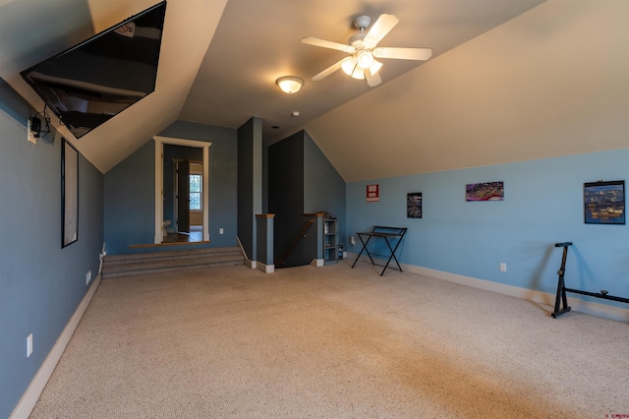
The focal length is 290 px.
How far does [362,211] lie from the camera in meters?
5.96

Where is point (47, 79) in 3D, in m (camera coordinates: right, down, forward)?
(-1.21, -0.59, 1.30)

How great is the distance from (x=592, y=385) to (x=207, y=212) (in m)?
5.59

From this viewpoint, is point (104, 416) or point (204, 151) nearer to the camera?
point (104, 416)

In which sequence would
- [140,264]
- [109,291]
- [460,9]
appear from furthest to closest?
1. [140,264]
2. [109,291]
3. [460,9]

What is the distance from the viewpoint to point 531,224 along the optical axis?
3465mm

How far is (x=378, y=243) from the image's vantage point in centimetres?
555

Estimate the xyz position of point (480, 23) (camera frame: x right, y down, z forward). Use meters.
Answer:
(1.47, -1.65, 2.53)

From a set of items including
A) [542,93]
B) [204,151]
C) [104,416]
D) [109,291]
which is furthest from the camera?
[204,151]

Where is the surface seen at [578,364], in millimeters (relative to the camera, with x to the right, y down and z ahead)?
(1887, 1107, 2041)

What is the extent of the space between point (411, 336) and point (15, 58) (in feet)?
9.88

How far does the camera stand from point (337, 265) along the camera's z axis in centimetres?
550

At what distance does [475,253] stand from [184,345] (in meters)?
3.77

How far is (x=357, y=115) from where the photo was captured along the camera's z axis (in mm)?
4602

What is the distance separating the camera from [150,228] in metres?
5.30

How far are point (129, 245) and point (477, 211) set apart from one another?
18.9ft

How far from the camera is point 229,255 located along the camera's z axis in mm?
5574

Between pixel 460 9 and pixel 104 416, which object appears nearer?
pixel 104 416

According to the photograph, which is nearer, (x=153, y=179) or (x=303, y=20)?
(x=303, y=20)

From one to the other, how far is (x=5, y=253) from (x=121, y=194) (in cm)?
423

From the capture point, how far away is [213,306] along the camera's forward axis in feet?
10.5

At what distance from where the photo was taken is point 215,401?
64.6 inches

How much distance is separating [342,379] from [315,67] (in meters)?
3.12
